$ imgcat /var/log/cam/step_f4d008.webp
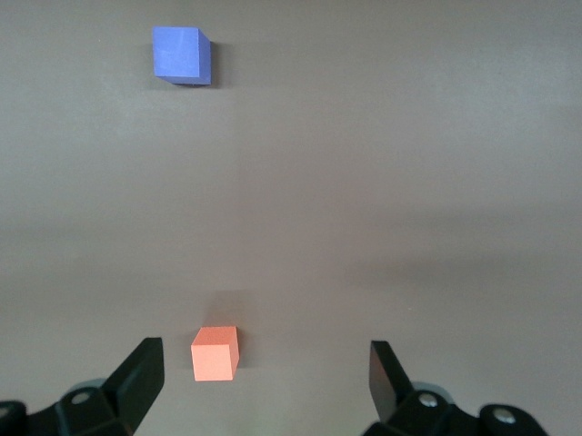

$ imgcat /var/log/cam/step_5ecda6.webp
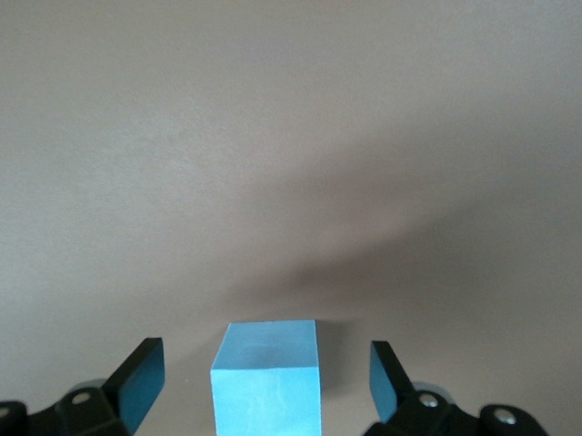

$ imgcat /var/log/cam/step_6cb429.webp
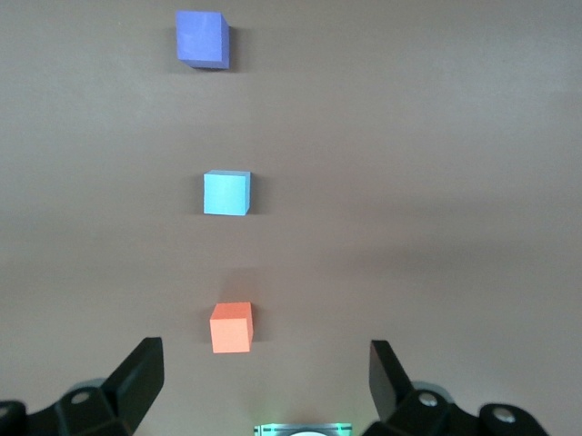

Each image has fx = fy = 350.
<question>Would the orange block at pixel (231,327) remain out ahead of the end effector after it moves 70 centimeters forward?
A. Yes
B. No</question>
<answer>B.</answer>
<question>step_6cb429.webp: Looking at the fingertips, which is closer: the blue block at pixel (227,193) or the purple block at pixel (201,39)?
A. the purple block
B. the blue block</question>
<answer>B.</answer>
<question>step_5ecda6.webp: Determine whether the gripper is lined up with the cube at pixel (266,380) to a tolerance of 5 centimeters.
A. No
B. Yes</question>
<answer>B.</answer>
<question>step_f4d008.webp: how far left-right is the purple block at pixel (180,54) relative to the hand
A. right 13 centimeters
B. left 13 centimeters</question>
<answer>B.</answer>
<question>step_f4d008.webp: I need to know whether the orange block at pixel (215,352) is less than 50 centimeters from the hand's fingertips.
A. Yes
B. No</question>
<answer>A.</answer>
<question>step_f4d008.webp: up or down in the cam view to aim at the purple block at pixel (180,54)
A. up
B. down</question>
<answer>A.</answer>
